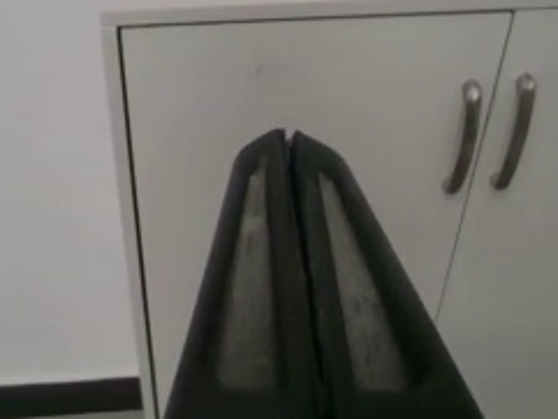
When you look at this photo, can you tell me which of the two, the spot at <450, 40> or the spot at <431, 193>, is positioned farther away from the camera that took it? the spot at <431, 193>
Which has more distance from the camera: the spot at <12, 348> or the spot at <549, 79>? the spot at <12, 348>
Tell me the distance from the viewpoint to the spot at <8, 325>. ~35.8 in
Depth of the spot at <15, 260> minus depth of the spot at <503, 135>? ~13.5 in
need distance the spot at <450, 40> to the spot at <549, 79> ~3.1 in
